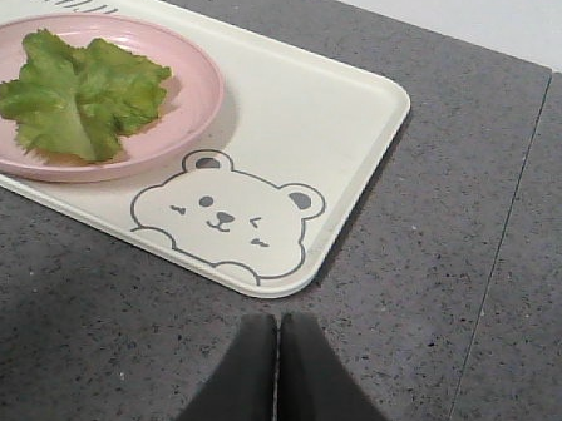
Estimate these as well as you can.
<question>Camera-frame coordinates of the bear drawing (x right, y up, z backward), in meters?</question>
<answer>(-0.042, -0.008, -0.401)</answer>
